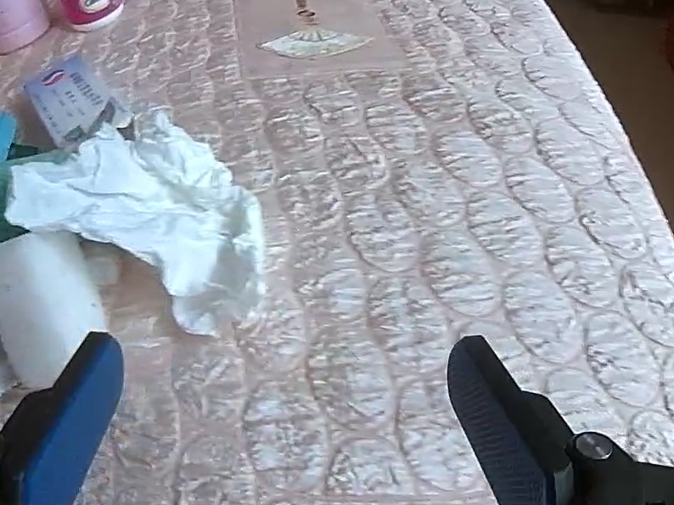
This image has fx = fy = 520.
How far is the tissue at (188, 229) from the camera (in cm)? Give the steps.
True size ≈ 9.3 cm
Edge pixels: (70, 157), (264, 276)
Size in the image = √((264 - 70)² + (276 - 157)²) = 228 px
Depth = focal length × true size / size in the image = 520 × 9.3 / 228 = 21.2 cm
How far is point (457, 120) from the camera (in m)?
0.27
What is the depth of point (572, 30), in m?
1.07
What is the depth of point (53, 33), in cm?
41.7
